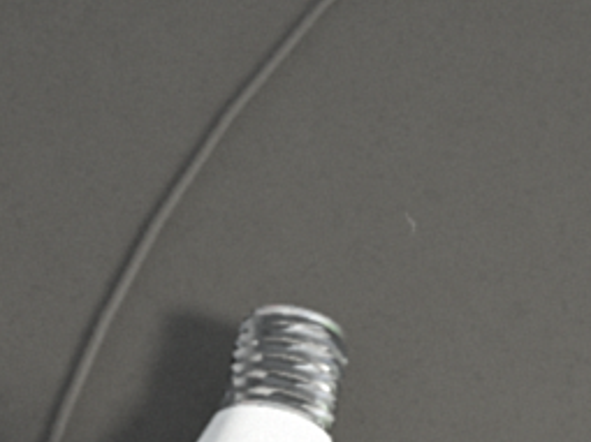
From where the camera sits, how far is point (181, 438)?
264 millimetres

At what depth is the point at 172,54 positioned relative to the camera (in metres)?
0.333

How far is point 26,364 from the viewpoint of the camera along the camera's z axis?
0.272m

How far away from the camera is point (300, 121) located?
322mm

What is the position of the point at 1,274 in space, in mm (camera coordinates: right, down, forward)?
(-75, 14, 286)

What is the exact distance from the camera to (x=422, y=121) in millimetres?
325

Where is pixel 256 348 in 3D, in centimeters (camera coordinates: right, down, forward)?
(-0.9, 2.8, 24.5)

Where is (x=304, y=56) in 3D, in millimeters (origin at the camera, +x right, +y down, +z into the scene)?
(3, -48, 336)

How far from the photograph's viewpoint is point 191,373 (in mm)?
274

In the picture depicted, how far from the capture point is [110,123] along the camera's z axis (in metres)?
0.316

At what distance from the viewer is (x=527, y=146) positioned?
0.322 m

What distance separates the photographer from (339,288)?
291 mm
